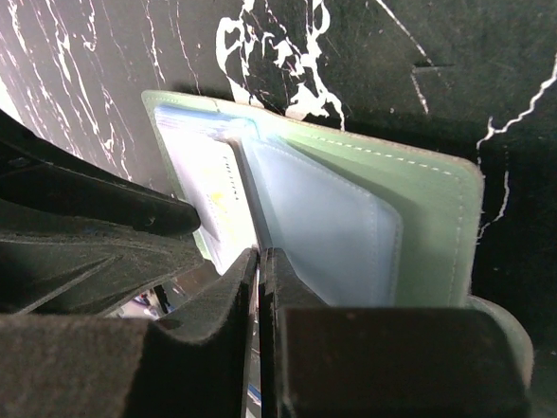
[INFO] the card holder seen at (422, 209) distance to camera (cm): 9.3
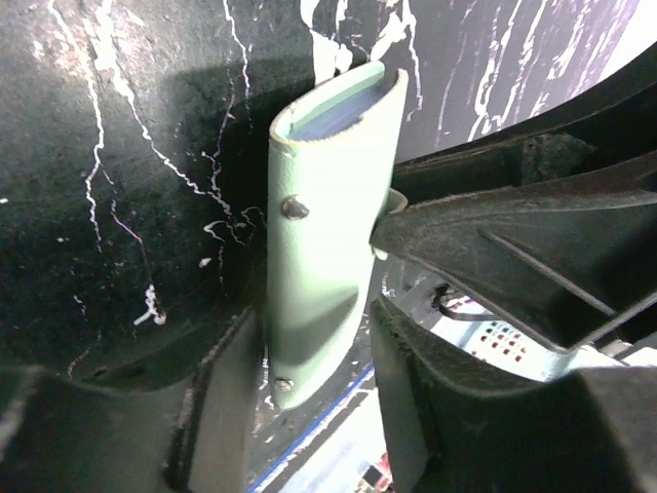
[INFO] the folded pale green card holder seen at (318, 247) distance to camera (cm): 11.0
